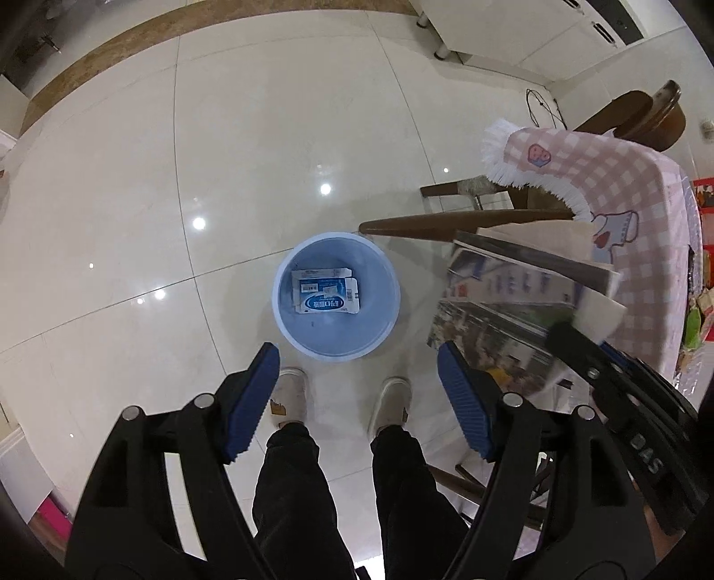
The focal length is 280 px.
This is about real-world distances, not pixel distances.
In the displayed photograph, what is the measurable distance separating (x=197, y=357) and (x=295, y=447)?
364mm

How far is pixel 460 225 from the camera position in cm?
43.9

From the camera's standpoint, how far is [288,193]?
71.0 centimetres

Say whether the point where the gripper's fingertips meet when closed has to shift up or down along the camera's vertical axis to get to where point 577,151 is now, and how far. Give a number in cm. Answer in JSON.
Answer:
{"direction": "up", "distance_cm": 14.7}

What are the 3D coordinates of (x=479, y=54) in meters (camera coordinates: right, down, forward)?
(0.526, -0.959, 0.819)

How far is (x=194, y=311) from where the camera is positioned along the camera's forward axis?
0.640 metres

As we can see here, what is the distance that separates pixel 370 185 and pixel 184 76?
0.758 metres

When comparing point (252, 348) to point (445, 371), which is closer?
point (445, 371)

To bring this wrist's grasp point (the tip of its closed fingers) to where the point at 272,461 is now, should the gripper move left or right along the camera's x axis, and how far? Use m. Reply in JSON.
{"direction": "left", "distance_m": 0.179}

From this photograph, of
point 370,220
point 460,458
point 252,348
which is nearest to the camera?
point 252,348

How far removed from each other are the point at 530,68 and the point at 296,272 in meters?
1.472

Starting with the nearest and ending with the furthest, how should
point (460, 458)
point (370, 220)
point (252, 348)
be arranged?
1. point (252, 348)
2. point (370, 220)
3. point (460, 458)

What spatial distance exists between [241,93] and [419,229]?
2.252ft

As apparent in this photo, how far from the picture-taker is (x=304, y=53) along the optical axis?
70.9 cm

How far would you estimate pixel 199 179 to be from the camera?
637 millimetres

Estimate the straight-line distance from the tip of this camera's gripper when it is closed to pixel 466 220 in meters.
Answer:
0.366

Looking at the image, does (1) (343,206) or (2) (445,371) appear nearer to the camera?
(2) (445,371)

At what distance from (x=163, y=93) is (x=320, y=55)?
1.821 ft

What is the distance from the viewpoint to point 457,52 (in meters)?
0.873

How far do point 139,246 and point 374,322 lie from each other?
67.5cm

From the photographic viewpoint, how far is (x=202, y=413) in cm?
6.7

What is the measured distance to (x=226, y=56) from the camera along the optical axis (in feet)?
2.079

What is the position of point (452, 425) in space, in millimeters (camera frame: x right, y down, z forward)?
(350, 564, 876)

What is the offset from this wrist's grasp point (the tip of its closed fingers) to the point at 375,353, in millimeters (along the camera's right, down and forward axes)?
(50, 195, 656)

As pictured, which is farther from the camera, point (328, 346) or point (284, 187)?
point (284, 187)

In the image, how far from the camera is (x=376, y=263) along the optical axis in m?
0.552

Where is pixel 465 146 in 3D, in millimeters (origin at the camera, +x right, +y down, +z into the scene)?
(390, -469, 877)
